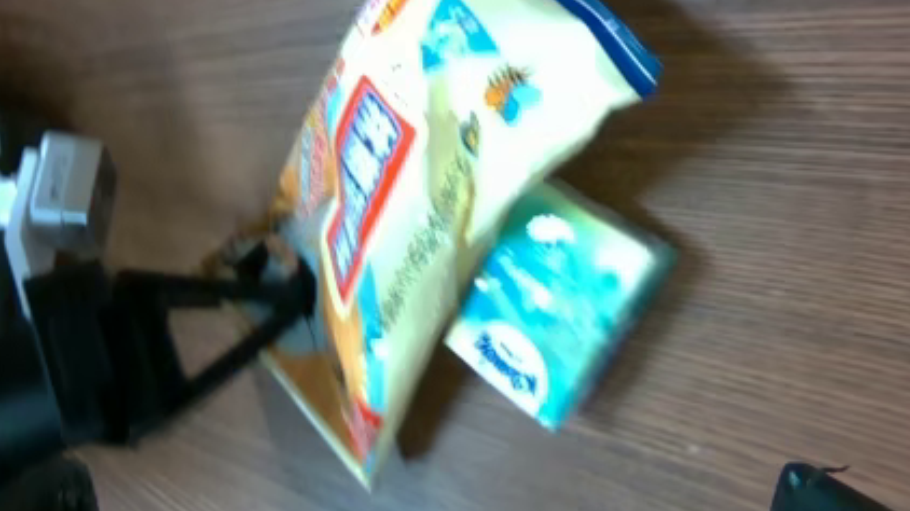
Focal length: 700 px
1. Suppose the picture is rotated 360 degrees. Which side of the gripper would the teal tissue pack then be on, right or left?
right
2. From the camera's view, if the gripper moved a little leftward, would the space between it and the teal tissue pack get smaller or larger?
larger
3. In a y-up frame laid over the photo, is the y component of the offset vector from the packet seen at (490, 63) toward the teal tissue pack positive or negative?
negative
